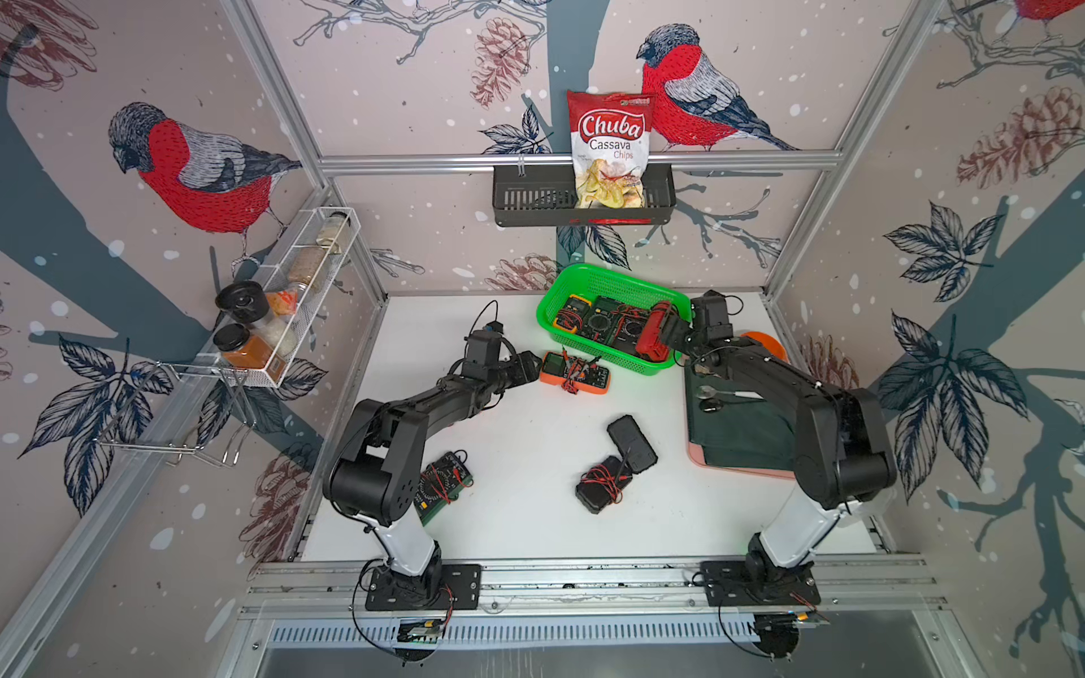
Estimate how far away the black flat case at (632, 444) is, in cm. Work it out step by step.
Physical span ≈ 11.4 cm
Edge pixels: (619, 420), (646, 467)
Span in the image = sqrt((646 - 619)^2 + (467 - 420)^2) = 54 px
Focal length ≈ 410 px
Distance = focal length * physical span / span in the image = 410 * 11.4 / 54 = 86.6 cm
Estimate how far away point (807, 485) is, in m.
0.513
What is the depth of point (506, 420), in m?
0.967
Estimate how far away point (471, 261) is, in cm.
121.0
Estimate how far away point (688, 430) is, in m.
0.934
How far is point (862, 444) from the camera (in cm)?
51.2
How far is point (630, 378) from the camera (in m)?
1.033
